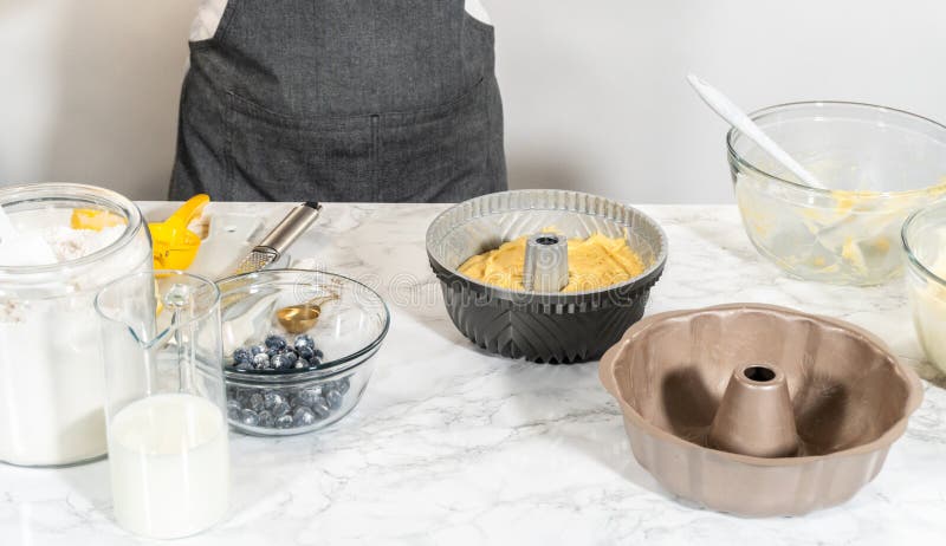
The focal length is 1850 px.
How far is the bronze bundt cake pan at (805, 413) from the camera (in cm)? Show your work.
Edge pixels: (605, 389), (924, 391)
Actual size across the view ≈ 33.2 cm
Size in the image = sqrt((924 - 605)^2 + (391 - 389)^2) = 319 px
Depth = focal length * actual size / size in the image = 1850 * 33.2 / 319 = 192.5 cm
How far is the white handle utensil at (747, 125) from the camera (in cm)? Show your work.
Edge pixels: (687, 75), (817, 189)
Actual size across the view ≈ 20.2 cm
Size in the image = sqrt((817 - 687)^2 + (189 - 75)^2) = 173 px
Depth = focal length * actual size / size in the image = 1850 * 20.2 / 173 = 216.0 cm
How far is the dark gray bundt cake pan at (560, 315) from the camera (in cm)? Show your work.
Edge pixels: (426, 255), (668, 255)
Actual size across the view ≈ 26.5 cm
Size in the image = 668 - 426 = 242 px
Depth = focal length * actual size / size in the image = 1850 * 26.5 / 242 = 202.6 cm
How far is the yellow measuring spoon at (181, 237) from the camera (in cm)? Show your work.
Edge pixels: (184, 201), (184, 270)
Actual size across the view ≈ 8.0 cm
Size in the image = 270 - 201 = 69 px
Depth = focal length * actual size / size in the image = 1850 * 8.0 / 69 = 214.5 cm
